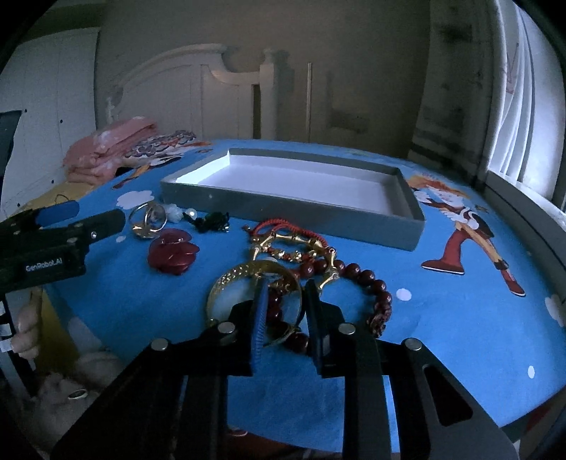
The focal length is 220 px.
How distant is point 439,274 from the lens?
155 millimetres

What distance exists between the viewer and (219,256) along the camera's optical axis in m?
0.175

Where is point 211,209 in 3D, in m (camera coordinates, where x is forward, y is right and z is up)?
(0.229, -0.081, 0.027)

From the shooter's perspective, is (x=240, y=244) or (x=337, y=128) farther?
(x=337, y=128)

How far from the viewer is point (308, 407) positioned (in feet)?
0.265

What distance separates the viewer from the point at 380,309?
4.68 inches

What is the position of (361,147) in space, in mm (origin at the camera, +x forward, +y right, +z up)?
(931, 364, 410)

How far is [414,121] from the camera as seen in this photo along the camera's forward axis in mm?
770

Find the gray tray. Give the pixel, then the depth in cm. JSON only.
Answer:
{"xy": [283, 209], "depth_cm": 20.0}

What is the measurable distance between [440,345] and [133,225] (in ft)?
0.914

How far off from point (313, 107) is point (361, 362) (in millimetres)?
1061

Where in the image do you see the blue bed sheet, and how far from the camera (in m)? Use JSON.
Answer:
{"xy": [460, 318], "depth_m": 0.115}

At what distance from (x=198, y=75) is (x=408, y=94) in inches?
42.68

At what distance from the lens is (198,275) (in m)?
0.155

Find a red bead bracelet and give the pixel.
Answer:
(375, 283)

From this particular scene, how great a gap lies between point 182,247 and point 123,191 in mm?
274

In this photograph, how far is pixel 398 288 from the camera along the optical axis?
146 millimetres

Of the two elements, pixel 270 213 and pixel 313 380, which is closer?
pixel 313 380

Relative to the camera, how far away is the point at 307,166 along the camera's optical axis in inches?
13.39

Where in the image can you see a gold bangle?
(226,280)

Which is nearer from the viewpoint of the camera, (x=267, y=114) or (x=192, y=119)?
(x=267, y=114)
